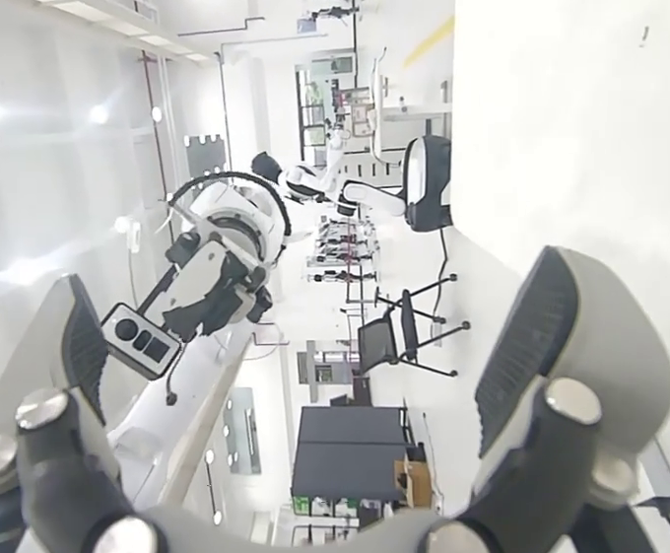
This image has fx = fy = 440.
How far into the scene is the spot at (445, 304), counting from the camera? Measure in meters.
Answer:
3.705 m.
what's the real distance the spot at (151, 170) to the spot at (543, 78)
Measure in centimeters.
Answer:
I get 887.4 cm.
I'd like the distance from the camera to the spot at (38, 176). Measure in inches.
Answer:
Maybe 249.0 in.
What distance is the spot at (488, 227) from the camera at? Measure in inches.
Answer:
22.8 in, roughly.
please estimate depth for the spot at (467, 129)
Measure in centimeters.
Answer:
64.5 cm, roughly.
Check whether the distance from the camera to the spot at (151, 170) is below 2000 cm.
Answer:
Yes.
